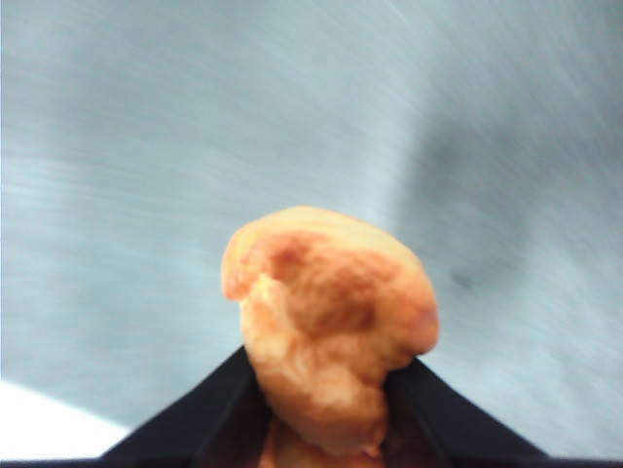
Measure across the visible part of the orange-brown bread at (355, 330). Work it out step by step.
Physical size ≈ 3.9 cm
Endpoints: (251, 364), (435, 306)
Apparent size = √((435 − 251)² + (364 − 306)²) = 193 px
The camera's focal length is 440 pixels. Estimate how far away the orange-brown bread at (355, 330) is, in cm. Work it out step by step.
Distance = focal length × physical size / apparent size = 440 × 3.9 / 193 = 8.9 cm
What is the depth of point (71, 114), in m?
0.261
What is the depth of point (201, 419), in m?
0.076
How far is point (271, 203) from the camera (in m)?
0.222
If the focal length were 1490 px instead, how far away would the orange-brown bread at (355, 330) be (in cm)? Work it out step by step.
Distance = focal length × physical size / apparent size = 1490 × 3.9 / 193 = 30.1 cm
